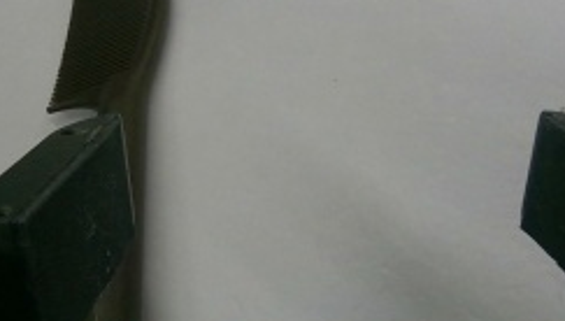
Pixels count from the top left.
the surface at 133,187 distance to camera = 19 centimetres
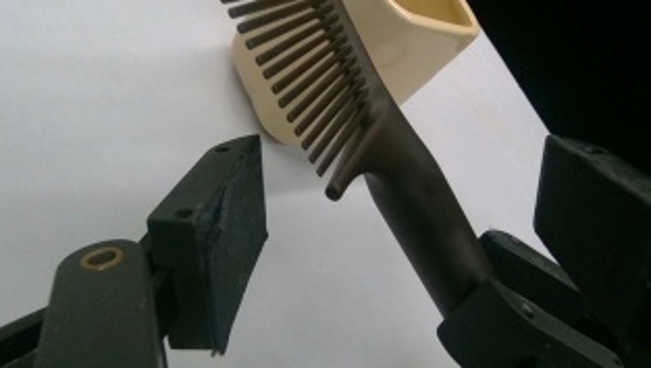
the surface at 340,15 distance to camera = 9 centimetres
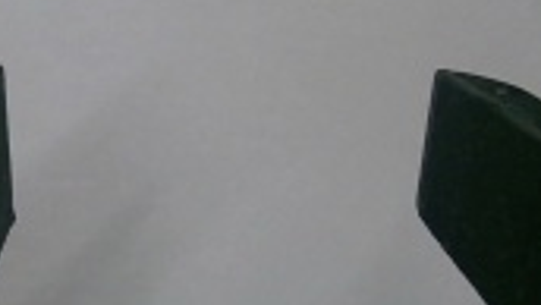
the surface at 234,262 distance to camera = 17 centimetres
